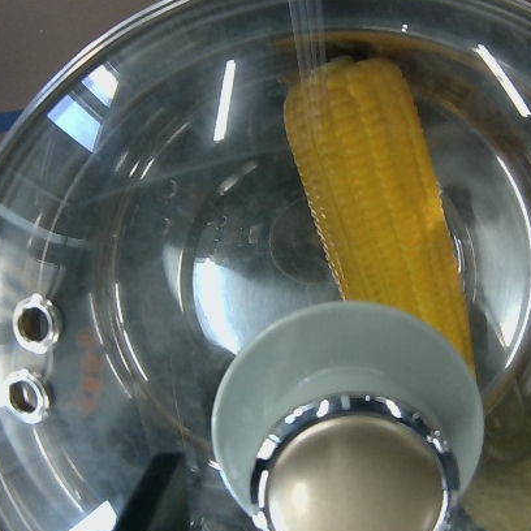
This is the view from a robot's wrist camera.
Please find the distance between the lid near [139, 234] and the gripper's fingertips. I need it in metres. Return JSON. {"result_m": 0.140}
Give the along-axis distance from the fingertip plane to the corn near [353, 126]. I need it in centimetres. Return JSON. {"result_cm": 5.5}
